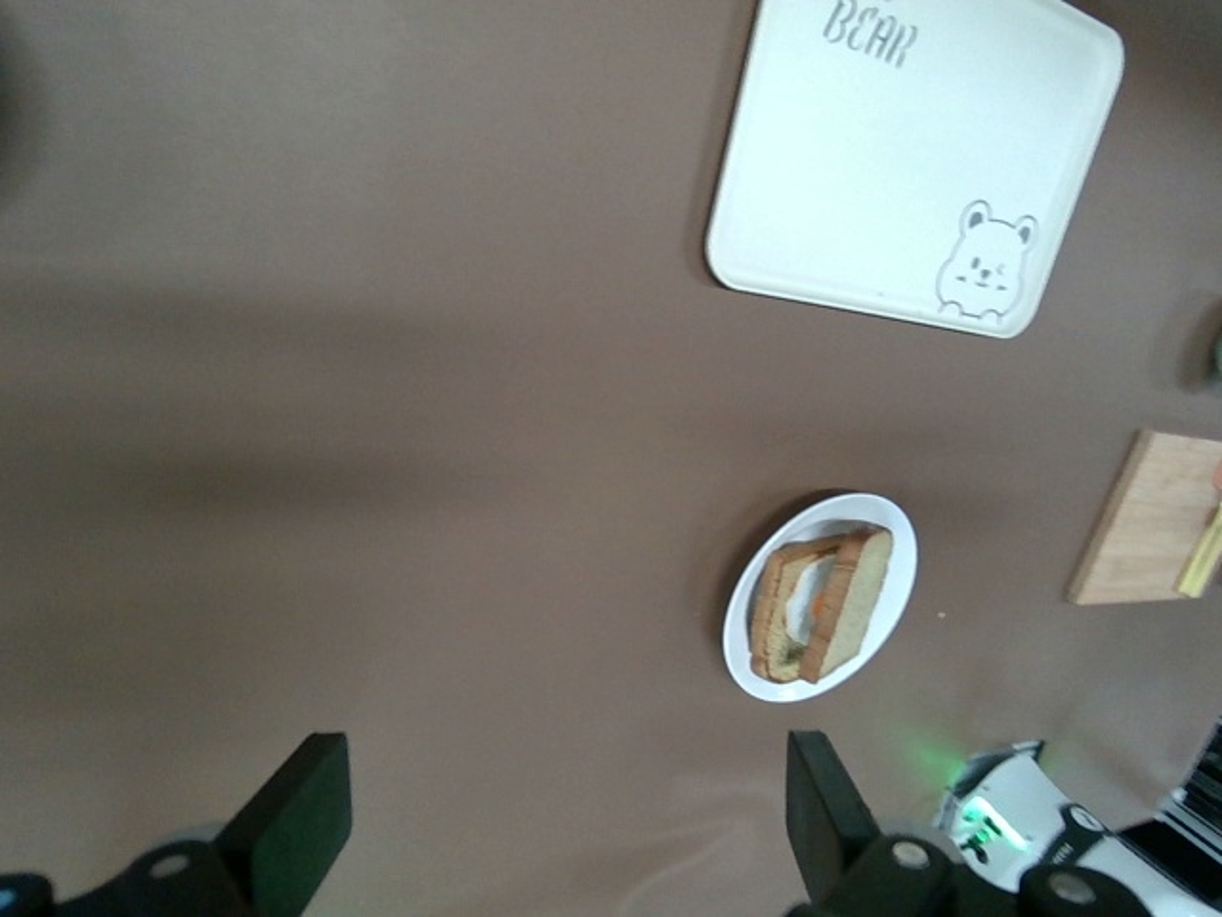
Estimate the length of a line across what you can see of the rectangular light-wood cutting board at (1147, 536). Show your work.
Real size ~ 23.6 cm
Edge pixels: (1124, 600), (1184, 437)
Size in pixels = sqrt((1184 - 1124)**2 + (600 - 437)**2) = 174 px
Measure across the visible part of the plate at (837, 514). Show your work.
Real size ~ 22.5 cm
Edge pixels: (737, 682), (904, 514)
Size in pixels = sqrt((904 - 737)**2 + (682 - 514)**2) = 237 px
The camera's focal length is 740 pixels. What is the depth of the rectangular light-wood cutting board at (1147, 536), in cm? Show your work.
Depth = focal length * real size / size in pixels = 740 * 23.6 / 174 = 100.4 cm
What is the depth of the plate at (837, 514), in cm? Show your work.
Depth = focal length * real size / size in pixels = 740 * 22.5 / 237 = 70.3 cm
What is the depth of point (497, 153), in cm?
45.6
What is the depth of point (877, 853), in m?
0.105
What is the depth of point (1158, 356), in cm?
85.4
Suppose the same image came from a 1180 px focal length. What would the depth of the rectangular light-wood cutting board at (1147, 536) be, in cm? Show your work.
Depth = focal length * real size / size in pixels = 1180 * 23.6 / 174 = 160.0 cm
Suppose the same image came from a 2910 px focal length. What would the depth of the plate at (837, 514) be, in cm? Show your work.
Depth = focal length * real size / size in pixels = 2910 * 22.5 / 237 = 276.3 cm
